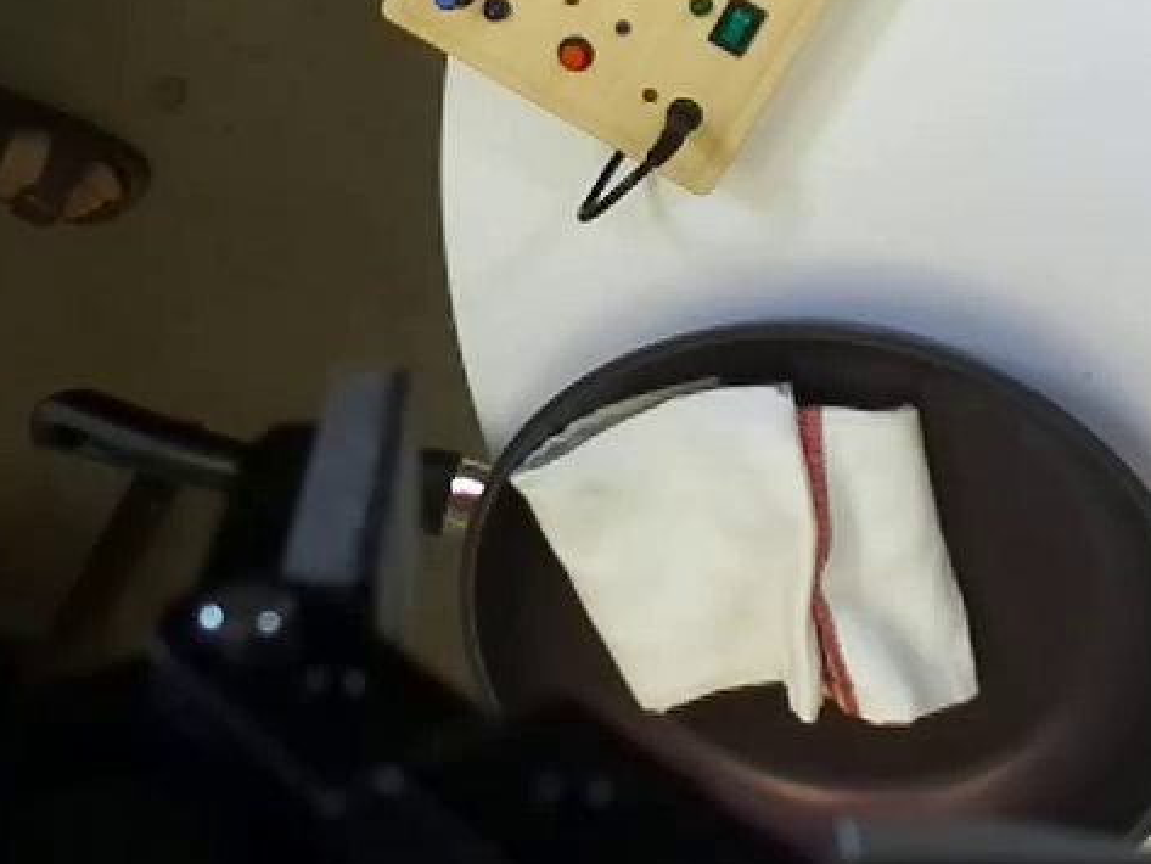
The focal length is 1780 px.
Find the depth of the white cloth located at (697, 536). ~82.1 cm
